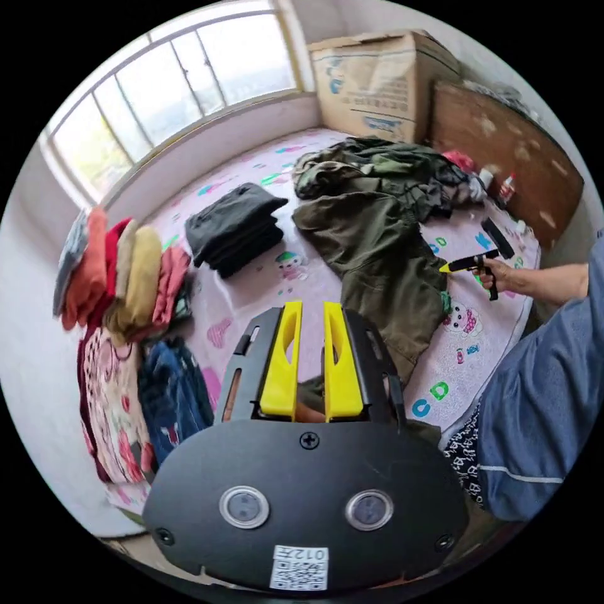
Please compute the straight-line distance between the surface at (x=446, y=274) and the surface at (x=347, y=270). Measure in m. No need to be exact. ~0.35 m
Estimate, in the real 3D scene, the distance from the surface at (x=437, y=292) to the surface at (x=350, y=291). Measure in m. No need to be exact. ~0.29 m
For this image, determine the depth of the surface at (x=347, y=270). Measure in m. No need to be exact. ~0.54 m
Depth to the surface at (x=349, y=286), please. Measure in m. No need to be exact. ~0.51 m
